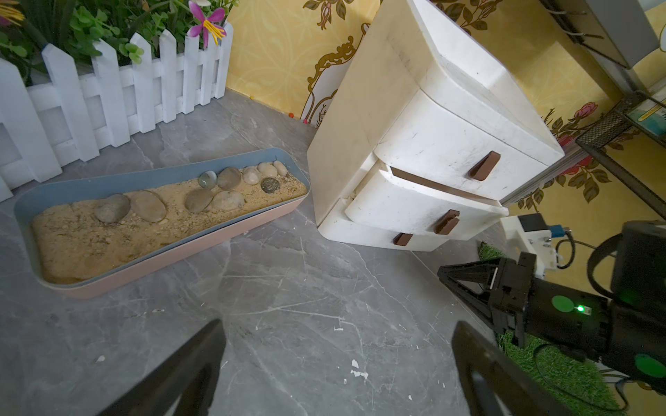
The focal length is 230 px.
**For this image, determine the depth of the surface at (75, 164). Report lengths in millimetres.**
about 250 millimetres

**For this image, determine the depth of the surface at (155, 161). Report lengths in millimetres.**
about 297 millimetres

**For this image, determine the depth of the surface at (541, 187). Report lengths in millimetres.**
about 737 millimetres

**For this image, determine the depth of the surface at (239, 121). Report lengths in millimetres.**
about 417 millimetres

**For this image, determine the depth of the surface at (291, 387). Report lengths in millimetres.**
about 232 millimetres

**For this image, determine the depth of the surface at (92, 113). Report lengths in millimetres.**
about 239 millimetres

